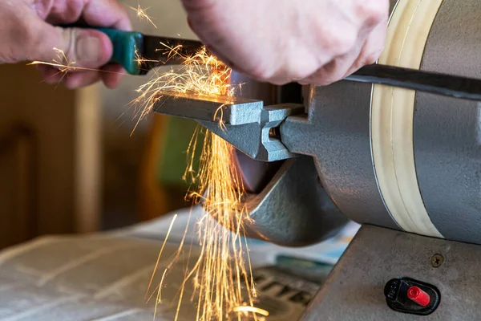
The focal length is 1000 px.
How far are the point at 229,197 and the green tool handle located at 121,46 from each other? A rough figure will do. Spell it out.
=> Twenty centimetres
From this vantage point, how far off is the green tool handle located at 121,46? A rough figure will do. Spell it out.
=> Ninety-eight centimetres
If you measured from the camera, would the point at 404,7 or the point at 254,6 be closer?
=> The point at 254,6
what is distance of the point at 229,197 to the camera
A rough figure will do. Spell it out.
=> Eighty-nine centimetres
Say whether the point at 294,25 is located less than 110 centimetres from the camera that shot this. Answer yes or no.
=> Yes
